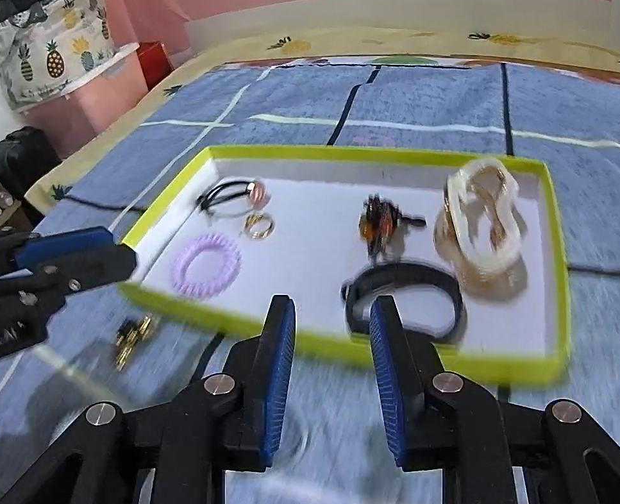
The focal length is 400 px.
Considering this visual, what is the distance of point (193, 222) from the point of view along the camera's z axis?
1.024 ft

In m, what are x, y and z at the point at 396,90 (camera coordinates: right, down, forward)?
(0.089, -0.166, 0.378)

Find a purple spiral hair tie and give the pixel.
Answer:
[211, 264]

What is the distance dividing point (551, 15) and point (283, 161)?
3.991 feet

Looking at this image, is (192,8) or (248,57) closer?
(248,57)

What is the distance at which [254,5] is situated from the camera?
1.344 m

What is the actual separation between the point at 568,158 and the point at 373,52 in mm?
1058

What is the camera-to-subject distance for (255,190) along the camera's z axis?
30.0cm

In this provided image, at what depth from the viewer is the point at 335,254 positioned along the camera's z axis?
0.258 metres

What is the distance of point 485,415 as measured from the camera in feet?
0.223

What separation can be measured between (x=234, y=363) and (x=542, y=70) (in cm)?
45.2

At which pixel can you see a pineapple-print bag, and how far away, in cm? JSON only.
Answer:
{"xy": [57, 49], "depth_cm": 101.9}

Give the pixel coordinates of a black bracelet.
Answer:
(406, 293)

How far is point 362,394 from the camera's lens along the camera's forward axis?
0.191 meters

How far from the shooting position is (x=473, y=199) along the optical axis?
219mm

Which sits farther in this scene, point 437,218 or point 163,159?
point 163,159

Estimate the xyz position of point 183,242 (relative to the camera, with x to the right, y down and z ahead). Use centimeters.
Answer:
(-9.9, -0.6, 29.8)

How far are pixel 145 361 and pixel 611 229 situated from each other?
1.062ft

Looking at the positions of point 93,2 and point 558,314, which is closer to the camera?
point 558,314

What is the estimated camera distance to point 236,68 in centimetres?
55.0

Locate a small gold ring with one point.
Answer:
(259, 226)
